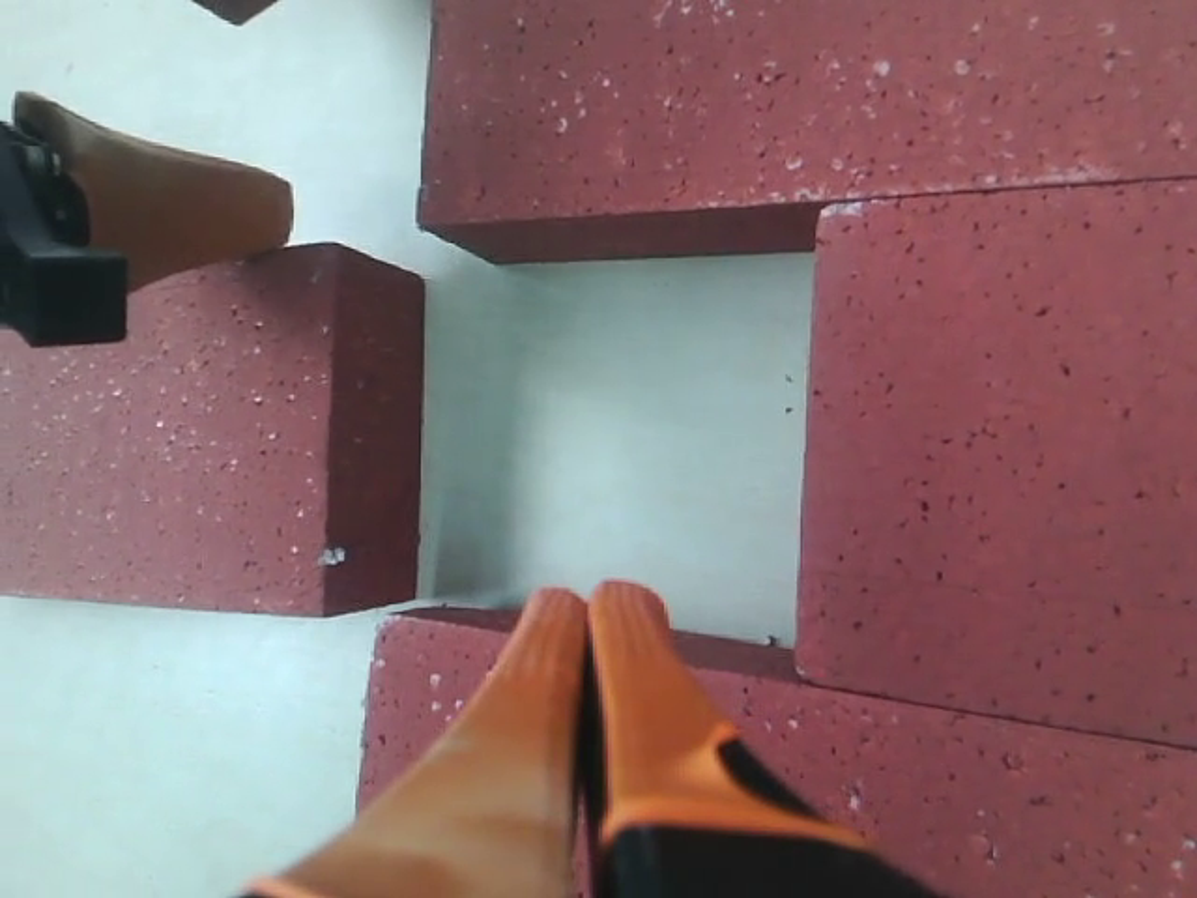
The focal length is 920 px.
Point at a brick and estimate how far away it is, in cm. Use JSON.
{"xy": [999, 500], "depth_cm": 20.9}
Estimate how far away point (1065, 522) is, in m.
0.203
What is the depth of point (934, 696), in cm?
21.2
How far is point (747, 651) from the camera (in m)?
0.257
